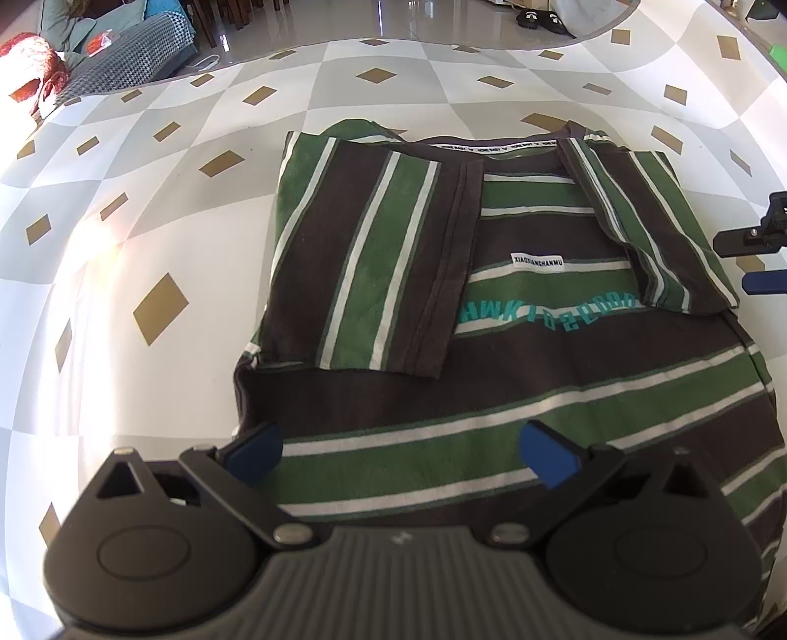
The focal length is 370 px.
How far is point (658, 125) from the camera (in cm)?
32.4
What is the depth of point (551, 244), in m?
0.23
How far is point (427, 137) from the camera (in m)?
0.30
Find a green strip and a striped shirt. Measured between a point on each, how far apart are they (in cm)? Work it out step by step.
Green strip: pixel (381, 249), depth ≈ 22.5 cm
Striped shirt: pixel (594, 321), depth ≈ 20.6 cm
Offset across the image ≈ 14.0 cm
Depth offset = 22.5 - 20.6 = 1.9 cm
Straight-line distance = √(offset across the image² + depth offset²) = √(14.0² + 1.9²) = 14.1 cm
